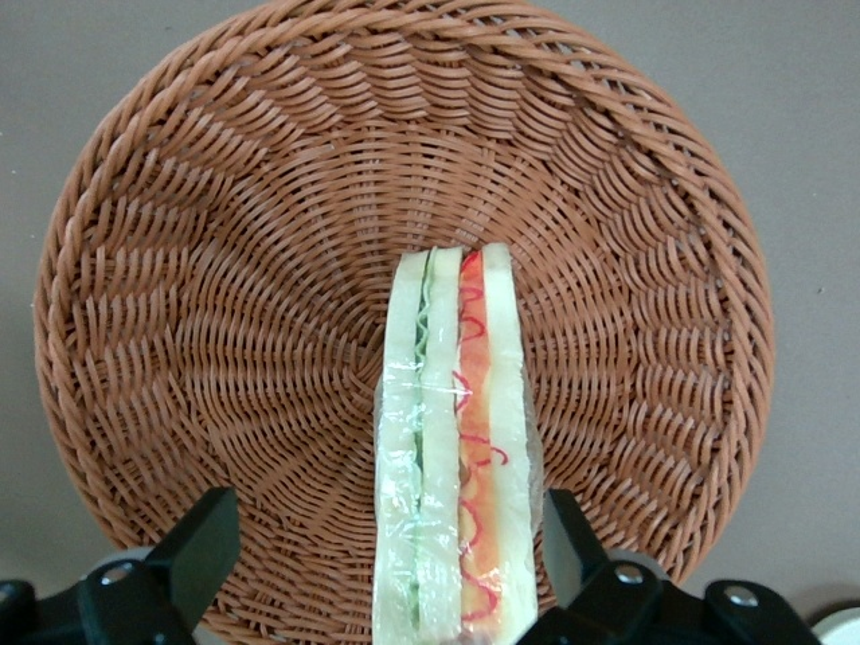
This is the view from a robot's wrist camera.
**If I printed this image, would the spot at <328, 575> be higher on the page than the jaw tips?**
no

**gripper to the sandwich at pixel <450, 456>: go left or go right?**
right

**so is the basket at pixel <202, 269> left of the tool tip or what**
yes

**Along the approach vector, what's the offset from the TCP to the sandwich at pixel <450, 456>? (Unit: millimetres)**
about 11 millimetres

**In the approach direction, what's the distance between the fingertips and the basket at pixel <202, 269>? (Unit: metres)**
about 0.094 metres

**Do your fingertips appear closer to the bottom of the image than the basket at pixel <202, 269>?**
yes

